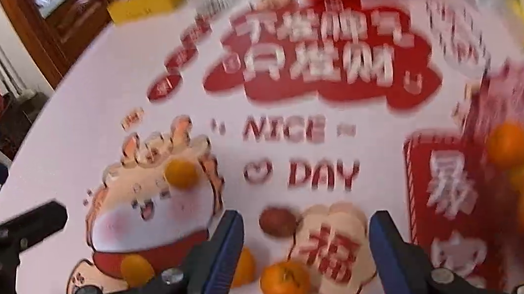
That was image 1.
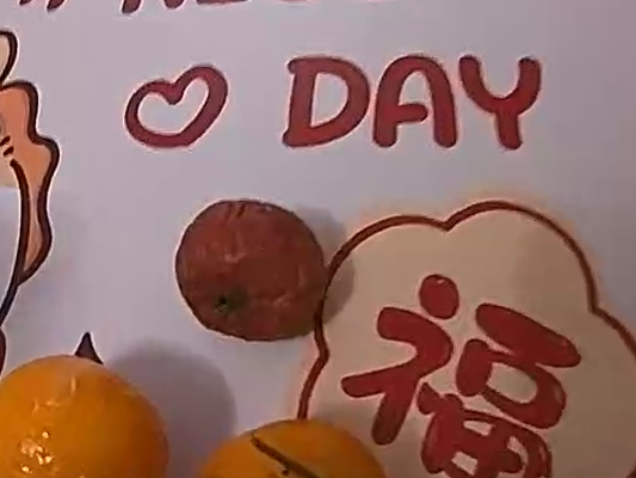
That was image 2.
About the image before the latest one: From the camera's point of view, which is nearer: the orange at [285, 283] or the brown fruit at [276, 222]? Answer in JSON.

{"value": "orange"}

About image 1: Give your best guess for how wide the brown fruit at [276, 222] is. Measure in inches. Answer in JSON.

{"value_in": 1.3}

